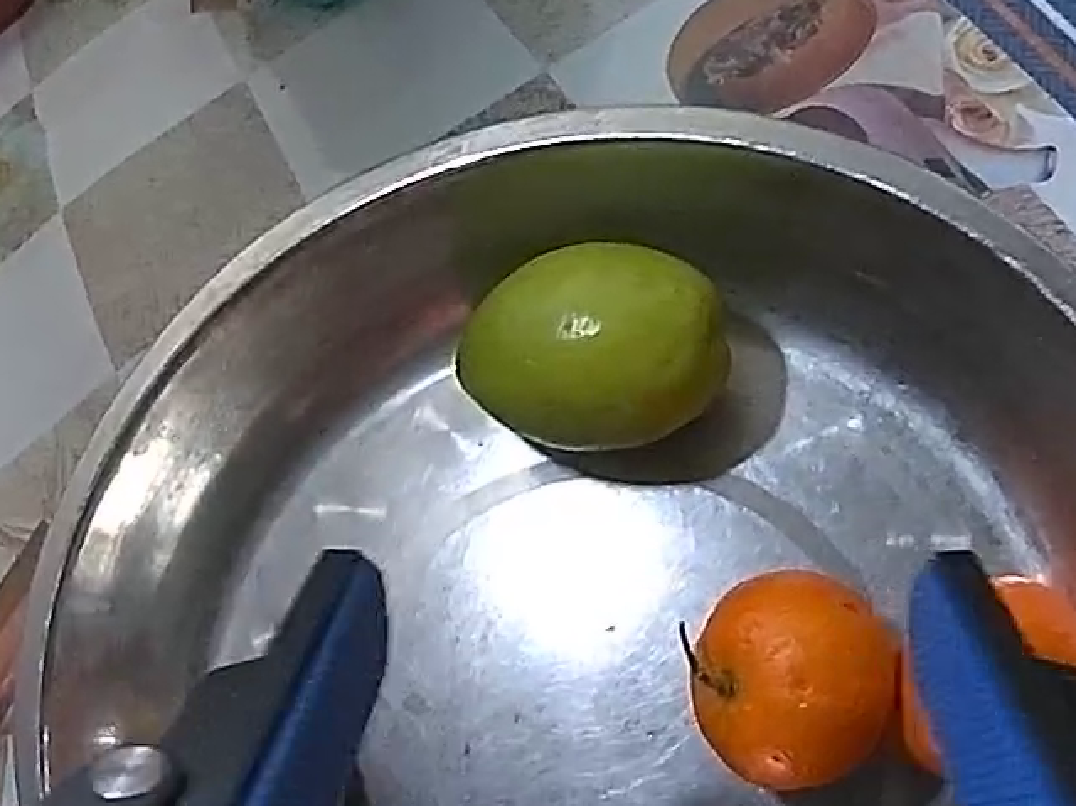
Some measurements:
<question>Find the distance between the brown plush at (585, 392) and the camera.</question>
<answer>not in frame</answer>
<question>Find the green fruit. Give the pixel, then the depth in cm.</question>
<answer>(595, 344), 18 cm</answer>
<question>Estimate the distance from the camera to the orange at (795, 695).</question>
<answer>15 cm</answer>
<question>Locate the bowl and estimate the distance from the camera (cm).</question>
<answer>(243, 295), 20 cm</answer>
